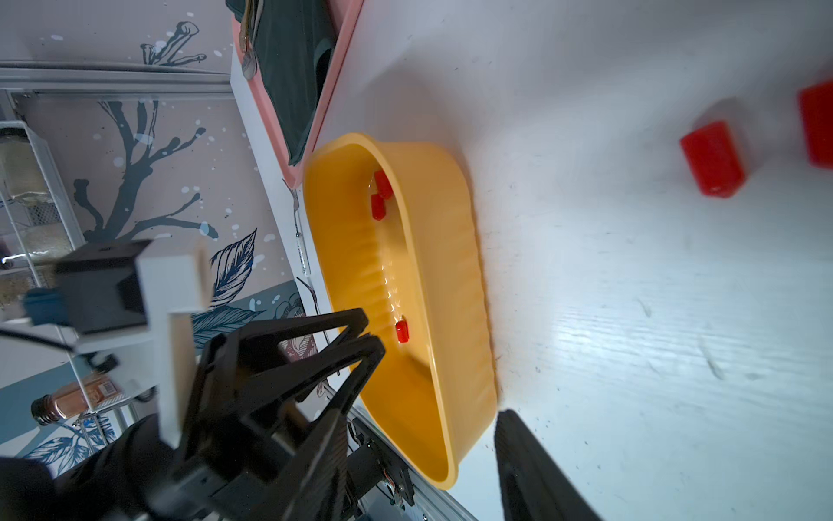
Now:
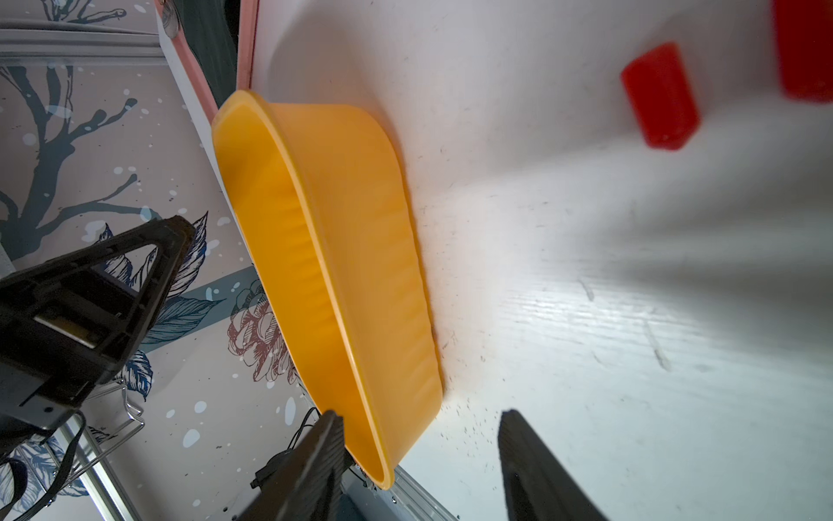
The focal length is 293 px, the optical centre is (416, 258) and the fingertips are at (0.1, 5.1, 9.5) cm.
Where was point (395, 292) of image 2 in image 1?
[465, 305]
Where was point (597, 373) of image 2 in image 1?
[652, 382]
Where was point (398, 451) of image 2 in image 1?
[461, 450]
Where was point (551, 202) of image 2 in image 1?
[613, 233]
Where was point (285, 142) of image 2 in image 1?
[395, 174]
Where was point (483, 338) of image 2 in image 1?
[540, 350]
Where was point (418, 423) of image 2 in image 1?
[478, 426]
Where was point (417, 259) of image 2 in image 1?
[480, 276]
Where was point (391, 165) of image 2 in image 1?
[464, 196]
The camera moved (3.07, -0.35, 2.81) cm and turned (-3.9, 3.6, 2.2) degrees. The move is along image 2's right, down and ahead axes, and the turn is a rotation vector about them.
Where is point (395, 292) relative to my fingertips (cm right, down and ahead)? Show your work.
Same point in image 1: (465, 305)
Lens distortion: small
With the camera's turn undone = (465, 305) rotated by (3.9, -3.6, -2.2) degrees = (447, 283)
Shift in x = 447 − 395 = 52 px
Pixels from centre = 447 − 416 = 31 px
Depth = (focal length × move right − pixels from centre × move ahead) / shift = (293 × 3.07 − 31 × 2.81) / 52 = (899.51 − 87.11) / 52 = 812.4 / 52 = 15.6 cm
Right of the camera = (x − centre x) × depth / focal length = (395 − 416) × 15.6 / 293 = -1.1 cm
Down from the camera = (y − centre y) × depth / focal length = (292 − 258) × 15.6 / 293 = 1.8 cm
From the fingertips = (right, down, depth) − fingertips = (-1.1, 1.8, 15.6) − (0.1, 5.1, 9.5) = (-1.2, -3.3, 6.1) cm
Would the fingertips close on that exact spot? no
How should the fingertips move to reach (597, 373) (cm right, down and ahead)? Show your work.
Same point in image 1: (652, 382)
Lens distortion: small
With the camera's turn undone = (652, 382) rotated by (3.9, -3.6, -2.2) degrees = (622, 346)
Shift in y = 346 − 373 = -27 px
Pixels from centre = 346 − 258 = 88 px
Depth = (focal length × move down − pixels from centre × move ahead) / shift = (293 × (-0.35) − 88 × 2.81) / (-27) = (-102.55 − 247.28) / (-27) = -349.83 / (-27) = 13.0 cm
Right of the camera ≈ 8.1 cm
Down from the camera ≈ 4.8 cm
From the fingertips = (right, down, depth) − fingertips = (8.1, 4.8, 13.0) − (0.1, 5.1, 9.5) = (8.0, -0.3, 3.5) cm
Would the fingertips close on that exact spot? no
